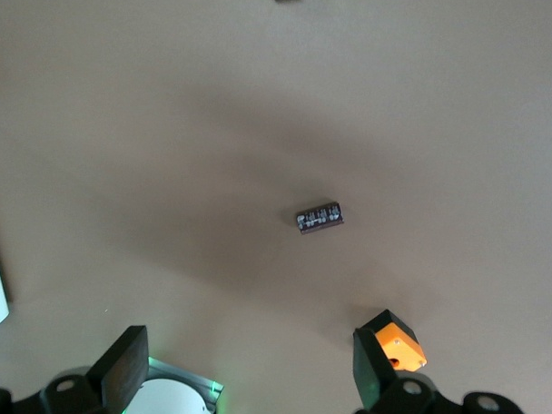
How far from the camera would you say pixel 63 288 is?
22.86 inches

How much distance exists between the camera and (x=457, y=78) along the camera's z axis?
0.422 meters

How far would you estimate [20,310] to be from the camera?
60.4 centimetres

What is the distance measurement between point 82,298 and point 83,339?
0.093 meters

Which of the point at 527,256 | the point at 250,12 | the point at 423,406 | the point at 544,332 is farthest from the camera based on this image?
the point at 544,332

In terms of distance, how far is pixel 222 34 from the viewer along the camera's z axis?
41.6 cm

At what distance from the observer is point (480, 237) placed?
504mm

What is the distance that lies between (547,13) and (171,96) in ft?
1.465

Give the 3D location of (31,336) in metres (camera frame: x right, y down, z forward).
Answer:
(-0.441, 0.233, 0.627)

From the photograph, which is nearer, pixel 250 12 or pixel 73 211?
pixel 250 12

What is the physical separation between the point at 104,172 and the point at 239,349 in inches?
14.46

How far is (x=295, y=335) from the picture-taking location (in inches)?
23.41

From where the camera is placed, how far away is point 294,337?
1.957ft

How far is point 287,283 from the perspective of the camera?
0.553 m

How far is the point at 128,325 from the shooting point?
1.986ft

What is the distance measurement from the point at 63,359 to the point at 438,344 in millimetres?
675

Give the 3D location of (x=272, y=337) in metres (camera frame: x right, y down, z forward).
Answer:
(-0.005, 0.223, 0.599)

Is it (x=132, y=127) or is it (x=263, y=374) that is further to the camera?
(x=263, y=374)

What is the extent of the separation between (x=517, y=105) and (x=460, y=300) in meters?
0.299

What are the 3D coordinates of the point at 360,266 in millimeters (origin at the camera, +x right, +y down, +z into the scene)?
(129, 91, 534)

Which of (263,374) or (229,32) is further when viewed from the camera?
(263,374)

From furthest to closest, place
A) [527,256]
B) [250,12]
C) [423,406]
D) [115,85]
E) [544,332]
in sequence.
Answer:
[544,332]
[527,256]
[115,85]
[250,12]
[423,406]

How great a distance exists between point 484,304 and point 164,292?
514 mm
